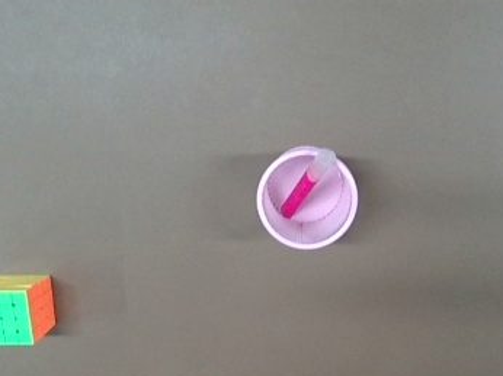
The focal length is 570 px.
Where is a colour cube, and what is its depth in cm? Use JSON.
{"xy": [15, 304], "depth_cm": 56.8}
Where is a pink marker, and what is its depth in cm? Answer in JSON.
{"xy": [324, 158], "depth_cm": 48.8}
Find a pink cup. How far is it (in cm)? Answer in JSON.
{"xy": [308, 230], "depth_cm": 56.9}
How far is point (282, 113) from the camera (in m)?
0.57
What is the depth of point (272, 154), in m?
0.59
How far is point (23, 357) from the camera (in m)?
0.65
